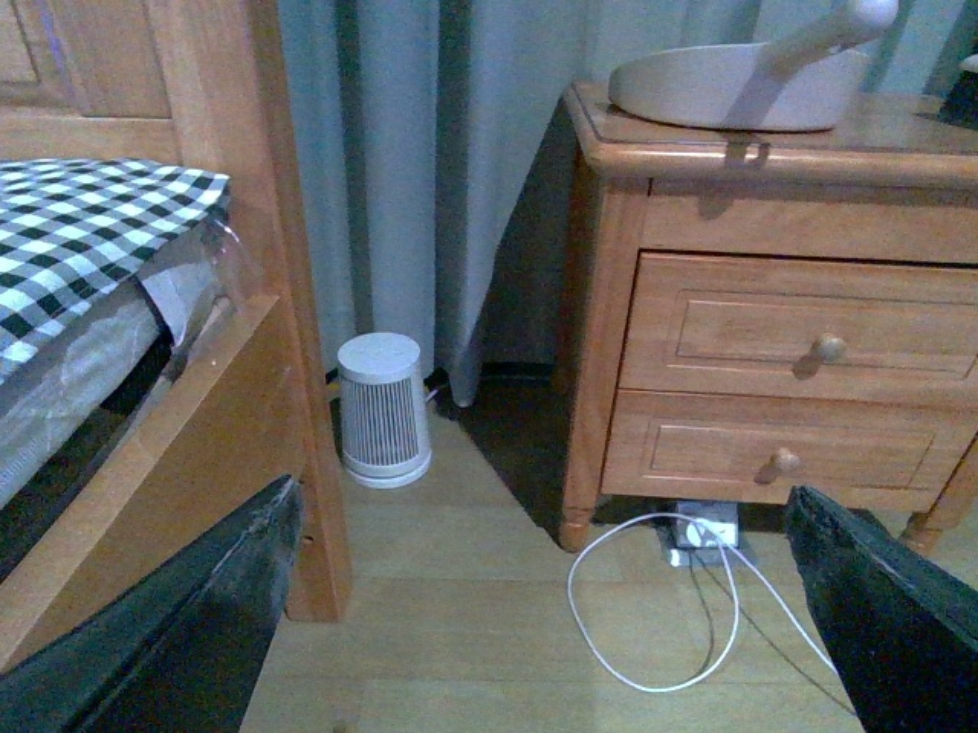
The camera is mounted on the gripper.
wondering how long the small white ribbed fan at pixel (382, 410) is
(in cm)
21.9 cm
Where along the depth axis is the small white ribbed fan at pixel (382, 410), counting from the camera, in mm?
812 mm
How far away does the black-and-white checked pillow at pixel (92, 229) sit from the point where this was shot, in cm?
31.7 cm
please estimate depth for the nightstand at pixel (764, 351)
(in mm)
590 mm
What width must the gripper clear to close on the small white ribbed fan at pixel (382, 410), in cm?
11.4 cm
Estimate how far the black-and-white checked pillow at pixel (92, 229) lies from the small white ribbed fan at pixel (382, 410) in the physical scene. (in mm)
514 mm
